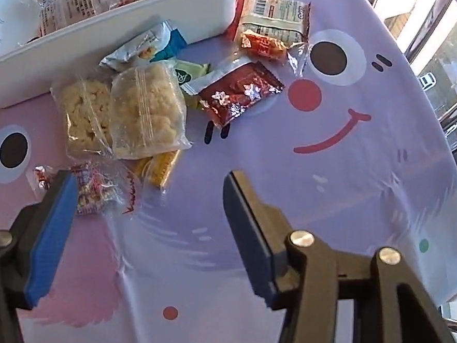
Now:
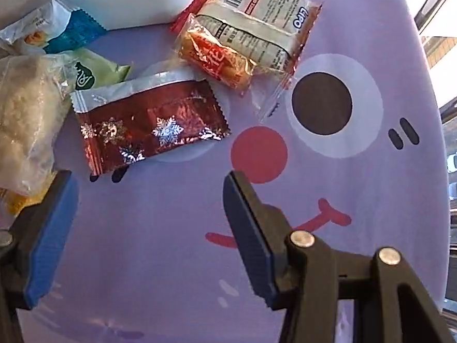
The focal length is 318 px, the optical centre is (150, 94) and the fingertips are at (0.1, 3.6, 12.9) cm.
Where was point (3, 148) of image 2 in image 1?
[158, 124]
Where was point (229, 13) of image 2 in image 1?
[259, 19]
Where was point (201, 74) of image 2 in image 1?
[256, 57]
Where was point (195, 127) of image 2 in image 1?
[265, 87]
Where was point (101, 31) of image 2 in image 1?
[183, 45]
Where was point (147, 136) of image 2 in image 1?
[242, 96]
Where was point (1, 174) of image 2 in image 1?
[156, 145]
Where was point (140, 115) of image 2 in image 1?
[234, 85]
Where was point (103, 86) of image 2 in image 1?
[200, 77]
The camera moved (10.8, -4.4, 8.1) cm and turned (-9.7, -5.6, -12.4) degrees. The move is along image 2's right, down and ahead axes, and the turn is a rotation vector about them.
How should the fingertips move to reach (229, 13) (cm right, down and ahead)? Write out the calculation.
Match in image 1: (259, 19)
Lens distortion: too large to triangulate
Estimated depth: about 19.4 cm
Right of the camera: about 5.1 cm
Down from the camera: about -5.2 cm
From the fingertips = (right, down, depth) - fingertips = (5.1, -5.2, 19.4) - (0.1, 3.6, 12.9) = (5.0, -8.8, 6.5) cm
Between the fingers? no
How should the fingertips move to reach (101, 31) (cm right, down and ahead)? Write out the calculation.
Match in image 1: (183, 45)
Lens distortion: small
With the camera's turn undone = (183, 45) rotated by (9.7, 5.6, 12.4) degrees = (233, -1)
Parallax in x = 233 - 101 = 132 px
Pixels from centre = 233 - 150 = 83 px
Depth = (focal length * move right - pixels from centre * move ahead) / parallax = (318 * 10.8 - 83 * 8.1) / 132 = (3434.4 - 672.3) / 132 = 2762.1 / 132 = 20.9 cm
Right of the camera = (x - centre x) * depth / focal length = (101 - 150) * 20.9 / 318 = -3.2 cm
Down from the camera = (y - centre y) * depth / focal length = (31 - 94) * 20.9 / 318 = -4.1 cm
From the fingertips = (right, down, depth) - fingertips = (-3.2, -4.1, 20.9) - (0.1, 3.6, 12.9) = (-3.3, -7.7, 8.0) cm
Between the fingers? no
